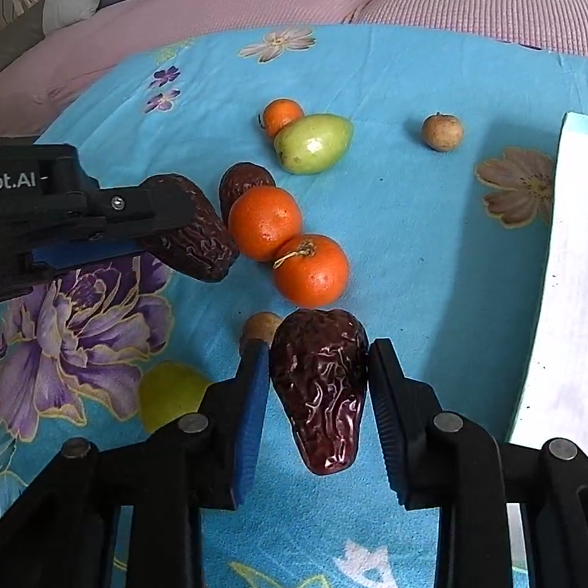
Q: Would the green fruit located at <311, 144> turn out narrow enough for fingers spreading to 3 in?
A: yes
Q: Tell me whether the green fruit located at <311, 144> has to head closer to the camera or farther from the camera to reach the wrinkled fruit located at <318, 351>.
A: closer
Q: Versus the green fruit located at <311, 144>, is the small brown fruit located at <441, 130> further right or further left in the image?
A: right
